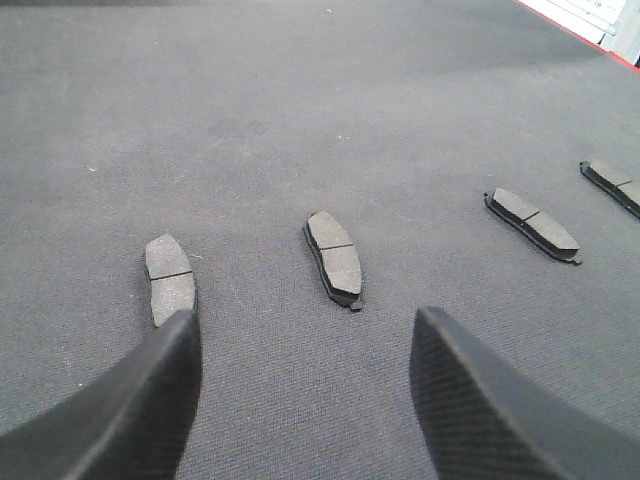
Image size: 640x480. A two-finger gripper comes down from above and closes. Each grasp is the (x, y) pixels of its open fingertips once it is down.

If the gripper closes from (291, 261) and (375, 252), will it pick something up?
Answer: Yes

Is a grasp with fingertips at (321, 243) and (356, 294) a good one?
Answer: No

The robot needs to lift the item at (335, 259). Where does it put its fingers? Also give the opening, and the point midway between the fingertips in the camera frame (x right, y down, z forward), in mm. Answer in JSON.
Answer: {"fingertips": [[303, 261], [363, 254]], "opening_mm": 57, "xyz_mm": [25, 35, 443]}

